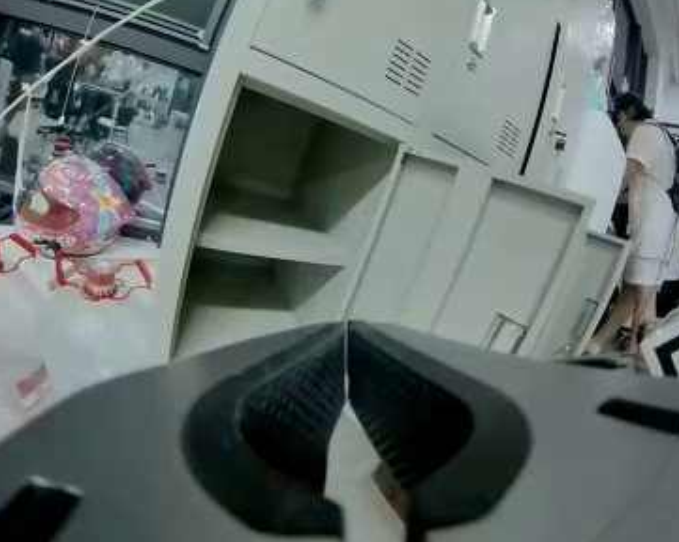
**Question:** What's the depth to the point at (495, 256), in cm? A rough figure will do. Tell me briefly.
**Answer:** From where the picture was taken, the point at (495, 256) is about 32 centimeters away.

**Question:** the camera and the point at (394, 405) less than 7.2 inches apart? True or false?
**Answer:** True.

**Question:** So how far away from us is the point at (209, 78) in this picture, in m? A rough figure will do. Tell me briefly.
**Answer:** From where the picture was taken, the point at (209, 78) is about 0.23 meters away.

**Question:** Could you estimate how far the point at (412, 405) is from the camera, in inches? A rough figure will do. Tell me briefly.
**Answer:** Relative to the camera, the point at (412, 405) sits at a depth of 3 inches.

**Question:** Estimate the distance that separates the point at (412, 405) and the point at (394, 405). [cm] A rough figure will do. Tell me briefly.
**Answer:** The point at (412, 405) and the point at (394, 405) are 1 centimeter apart.

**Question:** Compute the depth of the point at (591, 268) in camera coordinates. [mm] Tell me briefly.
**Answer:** The point at (591, 268) has a depth from the camera of 565 millimeters.

